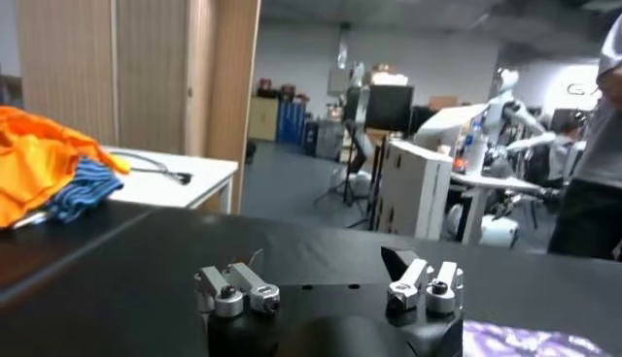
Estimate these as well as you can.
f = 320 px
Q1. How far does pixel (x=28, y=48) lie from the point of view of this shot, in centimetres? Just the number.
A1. 181.6

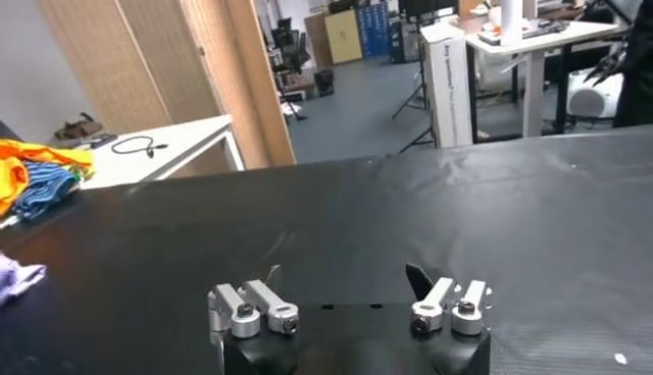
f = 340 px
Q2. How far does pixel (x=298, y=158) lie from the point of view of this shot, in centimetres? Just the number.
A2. 301.5

